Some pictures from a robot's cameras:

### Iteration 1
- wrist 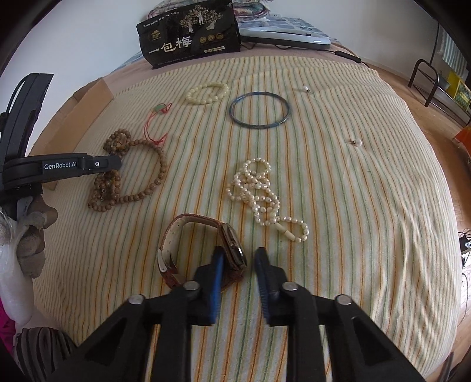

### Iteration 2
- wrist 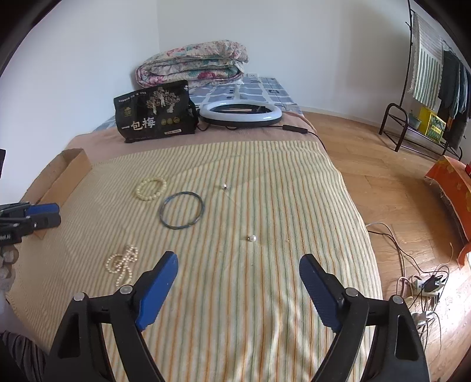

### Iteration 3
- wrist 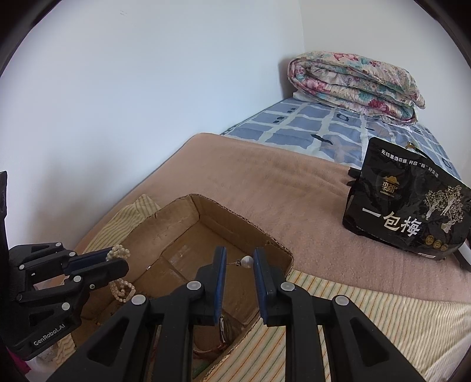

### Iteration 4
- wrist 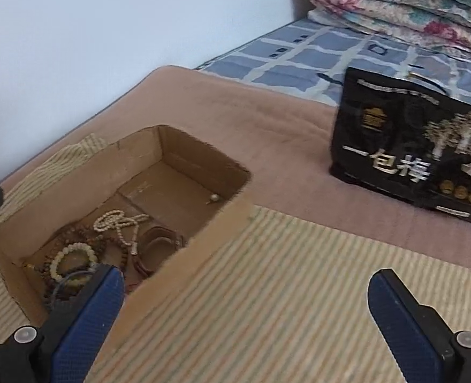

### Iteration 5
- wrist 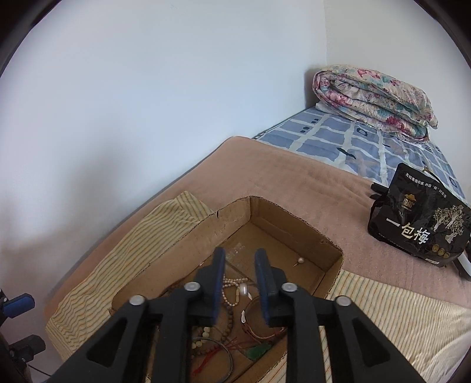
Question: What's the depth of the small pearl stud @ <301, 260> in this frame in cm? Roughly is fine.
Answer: 24 centimeters

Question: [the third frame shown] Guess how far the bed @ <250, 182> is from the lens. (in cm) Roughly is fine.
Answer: 35 centimeters

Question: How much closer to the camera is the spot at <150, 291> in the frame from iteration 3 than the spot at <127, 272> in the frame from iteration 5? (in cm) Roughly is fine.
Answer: 5 centimeters

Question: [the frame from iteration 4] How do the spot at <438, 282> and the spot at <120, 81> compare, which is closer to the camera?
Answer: The spot at <438, 282>

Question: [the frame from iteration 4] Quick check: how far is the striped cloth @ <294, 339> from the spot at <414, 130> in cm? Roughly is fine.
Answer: 26 centimeters

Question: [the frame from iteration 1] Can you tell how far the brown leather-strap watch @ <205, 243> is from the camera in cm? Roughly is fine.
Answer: 13 centimeters

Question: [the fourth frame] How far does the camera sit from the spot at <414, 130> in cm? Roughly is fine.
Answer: 33 centimeters

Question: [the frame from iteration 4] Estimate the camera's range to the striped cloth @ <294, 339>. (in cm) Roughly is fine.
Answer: 27 centimeters

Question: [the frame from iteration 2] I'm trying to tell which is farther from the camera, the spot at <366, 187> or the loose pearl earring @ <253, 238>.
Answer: The spot at <366, 187>

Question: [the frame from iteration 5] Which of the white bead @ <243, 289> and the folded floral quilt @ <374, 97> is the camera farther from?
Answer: The folded floral quilt

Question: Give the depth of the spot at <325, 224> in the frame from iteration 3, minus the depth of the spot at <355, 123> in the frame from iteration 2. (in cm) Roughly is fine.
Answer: -114 centimeters

